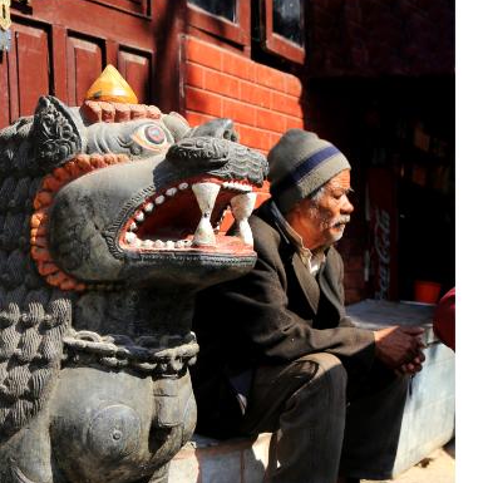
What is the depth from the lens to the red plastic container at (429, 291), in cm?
682.4
